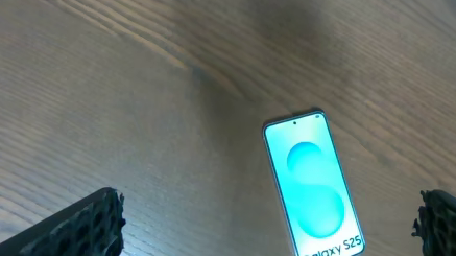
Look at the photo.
Tell me the end-effector-frame translation to the phone. Answer in cm. A rough figure will do.
Answer: 5 centimetres to the right, 19 centimetres down, 17 centimetres forward
